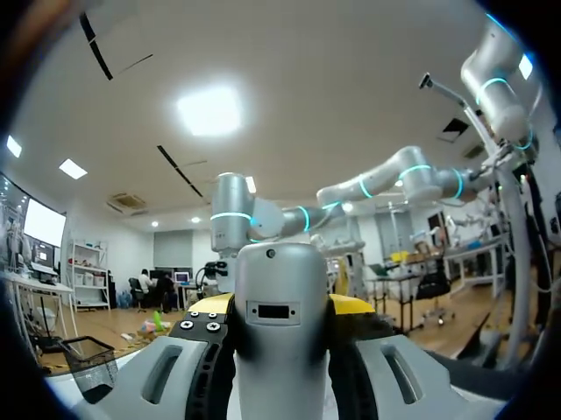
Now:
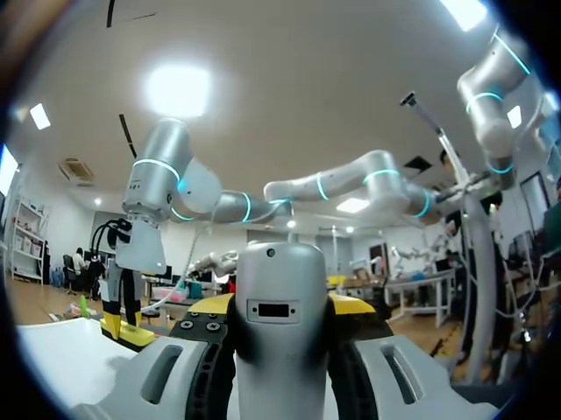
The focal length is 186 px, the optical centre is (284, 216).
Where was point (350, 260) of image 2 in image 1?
[410, 234]
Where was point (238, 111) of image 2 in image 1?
[272, 115]
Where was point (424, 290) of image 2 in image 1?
[482, 259]
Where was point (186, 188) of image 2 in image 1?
[257, 223]
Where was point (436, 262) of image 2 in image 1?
[491, 227]
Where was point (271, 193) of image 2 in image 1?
[323, 199]
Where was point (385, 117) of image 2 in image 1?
[411, 88]
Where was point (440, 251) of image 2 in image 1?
[493, 215]
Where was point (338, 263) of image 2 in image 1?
[399, 239]
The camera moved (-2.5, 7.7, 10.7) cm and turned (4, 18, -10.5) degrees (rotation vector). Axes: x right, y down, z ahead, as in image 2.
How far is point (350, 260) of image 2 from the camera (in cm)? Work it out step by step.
In image 1: (410, 234)
Lens distortion: too large to triangulate
Estimated depth: about 484.5 cm
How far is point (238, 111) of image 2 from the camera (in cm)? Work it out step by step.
In image 1: (272, 115)
Lens distortion: too large to triangulate
Estimated depth: about 181.7 cm
